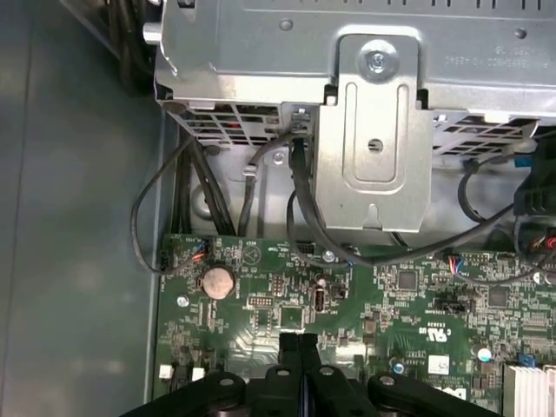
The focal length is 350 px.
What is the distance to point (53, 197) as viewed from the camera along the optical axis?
12.2cm

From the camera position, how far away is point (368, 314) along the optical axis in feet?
0.732

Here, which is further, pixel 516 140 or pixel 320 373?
pixel 516 140

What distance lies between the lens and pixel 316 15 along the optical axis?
14.9cm

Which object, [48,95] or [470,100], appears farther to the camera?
[470,100]

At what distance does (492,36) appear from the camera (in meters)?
0.146

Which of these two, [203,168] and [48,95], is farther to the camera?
[203,168]

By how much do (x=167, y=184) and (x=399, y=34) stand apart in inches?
6.48

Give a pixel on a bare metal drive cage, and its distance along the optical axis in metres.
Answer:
(373, 130), 0.145 metres

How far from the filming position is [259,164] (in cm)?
24.4

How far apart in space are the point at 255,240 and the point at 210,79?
11.0 centimetres

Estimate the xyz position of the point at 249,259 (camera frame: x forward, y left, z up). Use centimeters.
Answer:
(22.8, 1.7, -3.1)

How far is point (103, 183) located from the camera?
15.7 centimetres

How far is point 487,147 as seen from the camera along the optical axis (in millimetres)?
204

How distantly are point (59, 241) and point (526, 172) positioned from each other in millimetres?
280

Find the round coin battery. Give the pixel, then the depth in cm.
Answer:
(217, 281), 22.1 cm

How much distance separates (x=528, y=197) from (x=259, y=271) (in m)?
0.156

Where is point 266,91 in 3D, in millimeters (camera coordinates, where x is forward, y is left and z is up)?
(151, 4, 53)

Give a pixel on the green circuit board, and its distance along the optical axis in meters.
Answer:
(391,304), 0.223 meters

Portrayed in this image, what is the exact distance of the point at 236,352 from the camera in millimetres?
225
